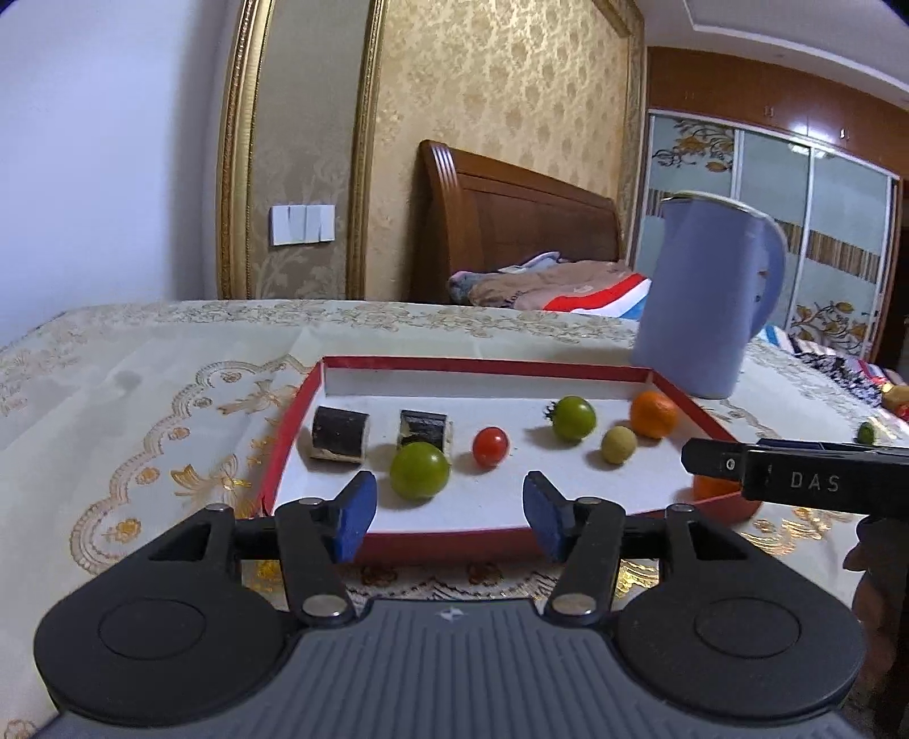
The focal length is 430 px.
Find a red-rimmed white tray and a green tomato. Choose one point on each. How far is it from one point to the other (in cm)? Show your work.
Red-rimmed white tray: pixel (478, 398), depth ≈ 37.4 cm
Green tomato: pixel (421, 470), depth ≈ 23.8 cm
Offset across the image ≈ 5.3 cm
Depth offset = 37.4 - 23.8 = 13.6 cm
Distance = sqrt(offset across the image^2 + depth offset^2) = sqrt(5.3^2 + 13.6^2) = 14.6 cm
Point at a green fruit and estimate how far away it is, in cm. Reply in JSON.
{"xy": [620, 442], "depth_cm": 28.9}
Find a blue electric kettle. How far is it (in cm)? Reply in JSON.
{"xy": [708, 303], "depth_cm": 41.4}
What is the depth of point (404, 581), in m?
0.192
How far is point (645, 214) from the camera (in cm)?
332.0
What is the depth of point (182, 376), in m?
0.360
